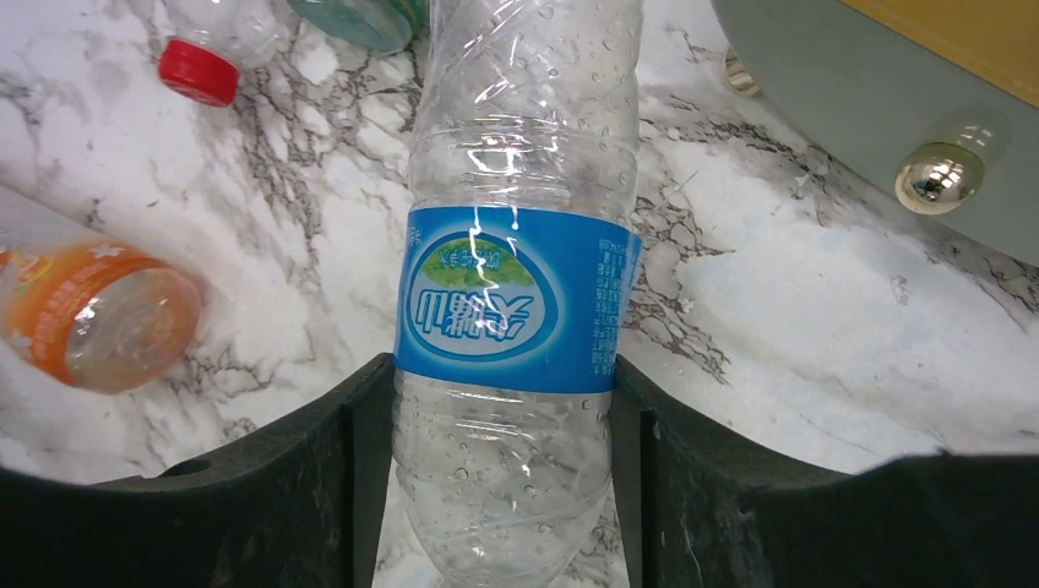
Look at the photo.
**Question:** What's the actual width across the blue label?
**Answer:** 0.054 meters

